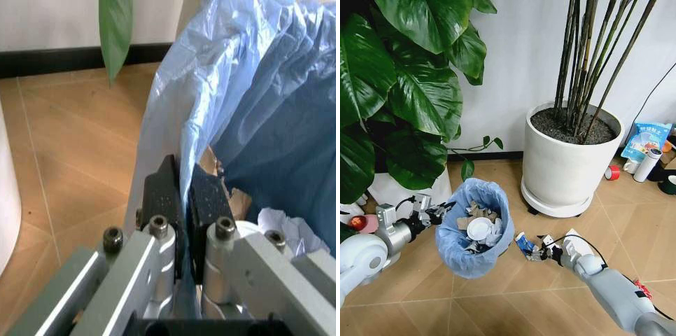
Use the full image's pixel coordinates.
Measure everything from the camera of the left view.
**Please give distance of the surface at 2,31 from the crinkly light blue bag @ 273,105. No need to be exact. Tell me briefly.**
About 70 cm apart.

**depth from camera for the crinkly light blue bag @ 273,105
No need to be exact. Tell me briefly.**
The crinkly light blue bag @ 273,105 sits about 20 cm away.

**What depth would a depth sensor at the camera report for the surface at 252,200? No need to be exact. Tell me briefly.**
Around 27 cm.

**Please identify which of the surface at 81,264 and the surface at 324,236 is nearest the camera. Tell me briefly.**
It's the surface at 81,264.

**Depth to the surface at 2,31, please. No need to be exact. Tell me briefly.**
Around 59 cm.

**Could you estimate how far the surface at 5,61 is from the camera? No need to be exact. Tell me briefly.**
It's 62 cm away.

